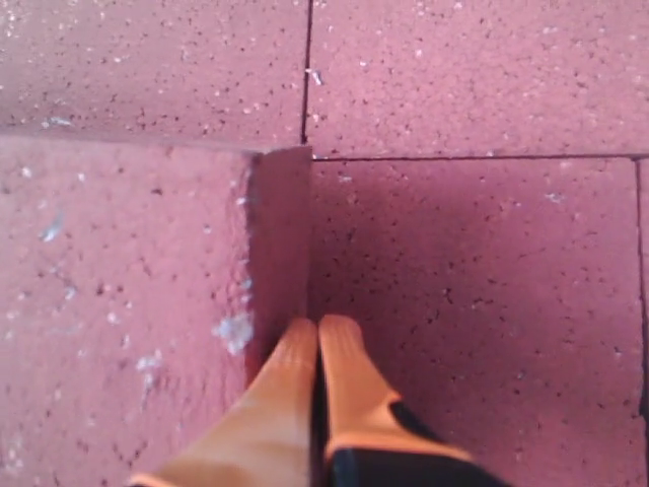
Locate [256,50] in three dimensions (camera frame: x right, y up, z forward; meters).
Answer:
(-0.026, 0.067, 0.195)

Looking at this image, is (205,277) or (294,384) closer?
(294,384)

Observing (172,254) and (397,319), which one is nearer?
(172,254)

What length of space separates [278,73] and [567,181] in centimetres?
11.0

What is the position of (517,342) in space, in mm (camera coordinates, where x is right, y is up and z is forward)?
(63, -39, 164)

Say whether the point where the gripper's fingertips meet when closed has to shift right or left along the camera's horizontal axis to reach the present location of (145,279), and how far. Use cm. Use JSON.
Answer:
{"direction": "left", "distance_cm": 3.9}

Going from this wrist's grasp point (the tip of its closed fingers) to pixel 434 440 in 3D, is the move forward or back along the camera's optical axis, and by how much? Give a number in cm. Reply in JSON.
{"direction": "back", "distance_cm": 5.0}

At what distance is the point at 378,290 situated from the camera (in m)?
0.175

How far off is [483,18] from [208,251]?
137 mm

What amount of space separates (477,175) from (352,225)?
47mm

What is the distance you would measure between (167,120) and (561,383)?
16.8 cm

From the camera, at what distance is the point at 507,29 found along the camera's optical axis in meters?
0.180

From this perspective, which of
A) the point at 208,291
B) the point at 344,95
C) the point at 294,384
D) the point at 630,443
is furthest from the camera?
the point at 344,95

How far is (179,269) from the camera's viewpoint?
110mm

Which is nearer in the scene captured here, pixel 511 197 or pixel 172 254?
pixel 172 254

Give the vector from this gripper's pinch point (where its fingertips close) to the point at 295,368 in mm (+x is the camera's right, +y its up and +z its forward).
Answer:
(-4, 5, -30)

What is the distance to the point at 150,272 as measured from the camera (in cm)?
11.2

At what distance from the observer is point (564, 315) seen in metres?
0.163

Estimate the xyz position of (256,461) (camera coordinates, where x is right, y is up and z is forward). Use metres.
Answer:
(-0.008, -0.030, 0.063)

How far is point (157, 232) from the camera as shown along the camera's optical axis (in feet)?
0.364

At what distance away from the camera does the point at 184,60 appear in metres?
0.200

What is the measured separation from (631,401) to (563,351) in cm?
2.4

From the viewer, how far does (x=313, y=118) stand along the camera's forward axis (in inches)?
7.36

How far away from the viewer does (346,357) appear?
0.095 meters

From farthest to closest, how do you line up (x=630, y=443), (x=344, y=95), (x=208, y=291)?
(x=344, y=95)
(x=630, y=443)
(x=208, y=291)

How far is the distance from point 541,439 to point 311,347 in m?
0.103

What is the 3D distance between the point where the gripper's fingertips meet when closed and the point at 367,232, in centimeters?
6.6
